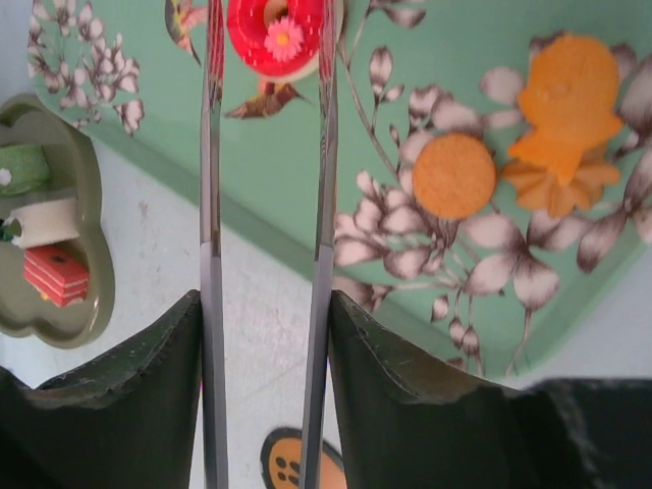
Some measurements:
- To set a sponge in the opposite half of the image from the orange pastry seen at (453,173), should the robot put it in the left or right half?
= left
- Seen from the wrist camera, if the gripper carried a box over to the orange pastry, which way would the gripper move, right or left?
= right
